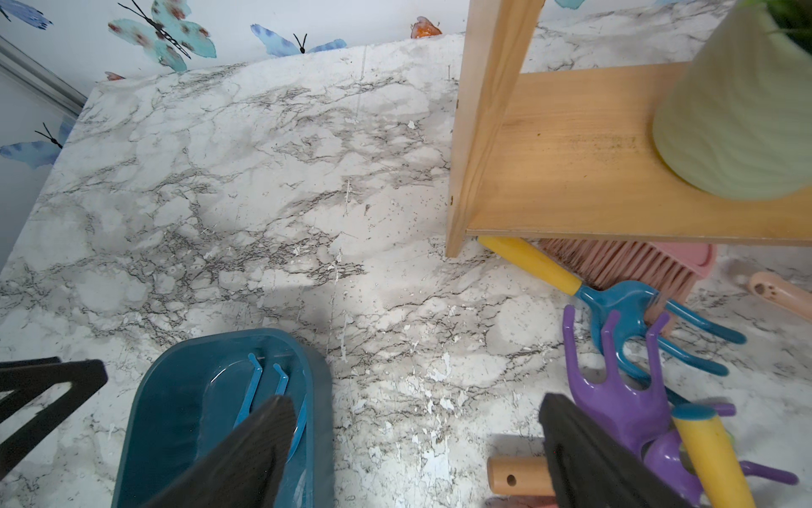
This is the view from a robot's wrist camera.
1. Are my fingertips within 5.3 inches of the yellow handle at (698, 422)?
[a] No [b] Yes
a
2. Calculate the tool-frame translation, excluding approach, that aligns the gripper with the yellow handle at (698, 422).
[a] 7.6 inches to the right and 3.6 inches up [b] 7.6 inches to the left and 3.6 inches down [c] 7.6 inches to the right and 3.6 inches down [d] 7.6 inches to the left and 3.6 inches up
c
